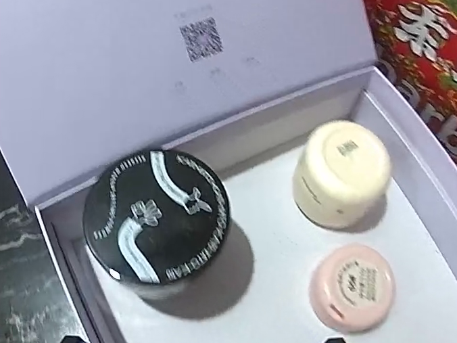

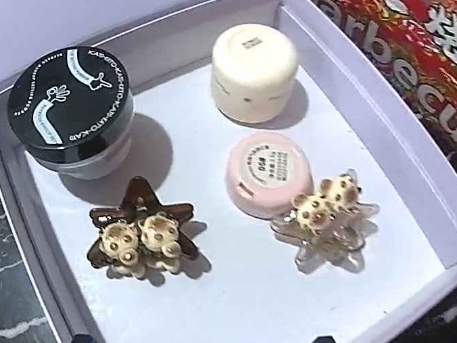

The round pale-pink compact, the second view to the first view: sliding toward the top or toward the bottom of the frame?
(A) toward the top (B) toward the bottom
B
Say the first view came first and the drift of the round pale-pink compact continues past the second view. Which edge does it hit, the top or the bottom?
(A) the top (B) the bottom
A
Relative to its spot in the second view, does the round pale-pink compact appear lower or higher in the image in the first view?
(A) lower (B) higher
A
